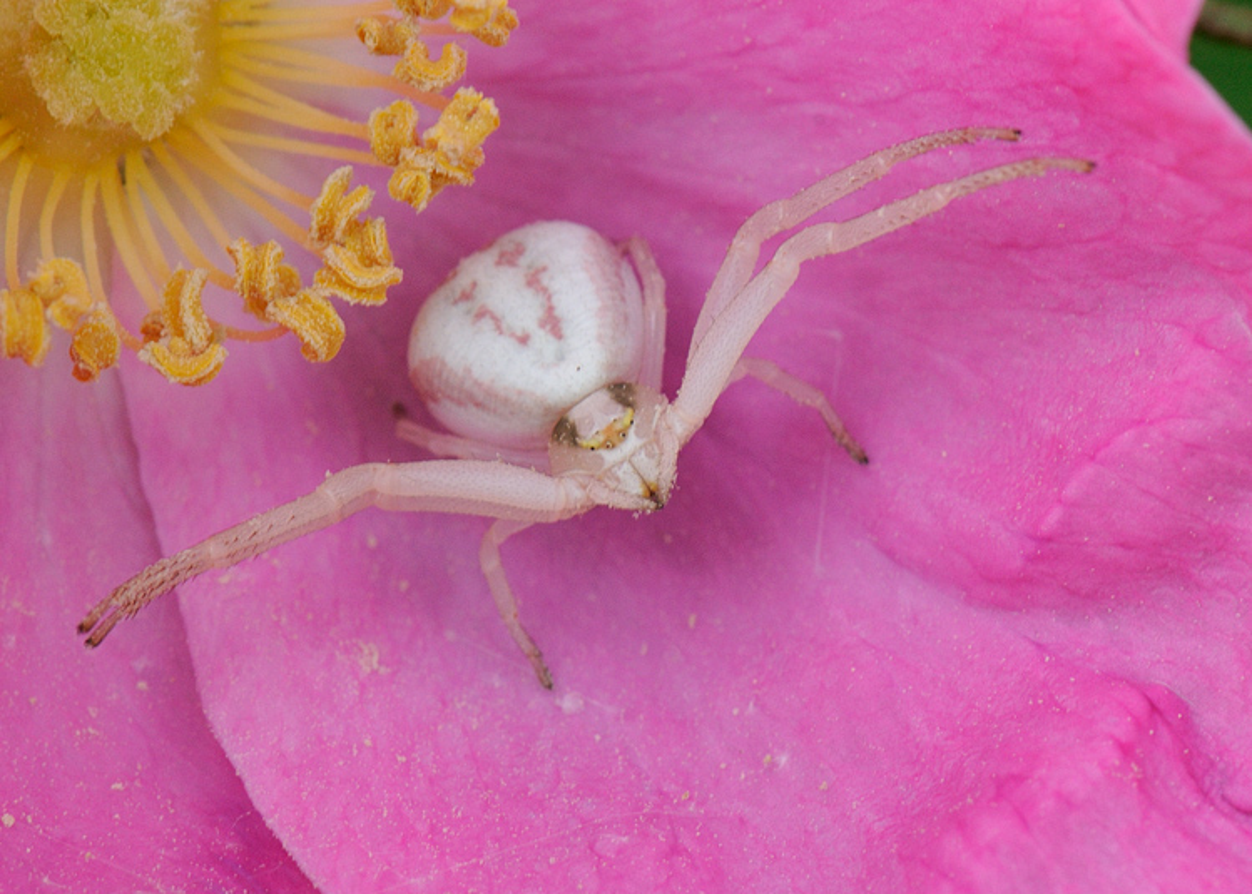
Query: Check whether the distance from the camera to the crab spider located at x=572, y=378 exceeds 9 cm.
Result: No.
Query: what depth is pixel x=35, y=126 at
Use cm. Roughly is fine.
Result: 4 cm.
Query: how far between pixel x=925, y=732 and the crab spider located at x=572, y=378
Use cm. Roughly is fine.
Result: 1 cm.
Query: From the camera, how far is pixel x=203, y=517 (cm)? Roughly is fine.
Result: 4 cm.
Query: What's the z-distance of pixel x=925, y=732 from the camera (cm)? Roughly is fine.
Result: 4 cm.
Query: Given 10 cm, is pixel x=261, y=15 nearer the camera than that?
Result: Yes.
